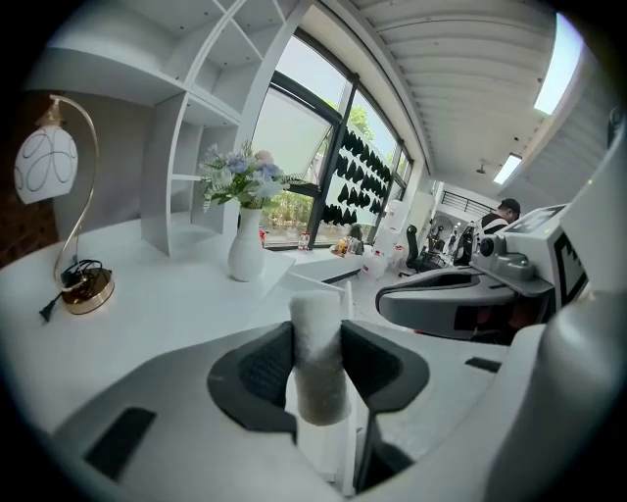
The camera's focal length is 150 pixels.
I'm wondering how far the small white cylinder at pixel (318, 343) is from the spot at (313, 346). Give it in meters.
Approximately 0.004 m.

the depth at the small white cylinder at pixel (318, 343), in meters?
It's about 0.099 m away.

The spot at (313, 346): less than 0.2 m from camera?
Yep.

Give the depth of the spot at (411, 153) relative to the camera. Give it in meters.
I'd say 2.710 m.

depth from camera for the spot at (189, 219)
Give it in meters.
It's about 0.632 m away.

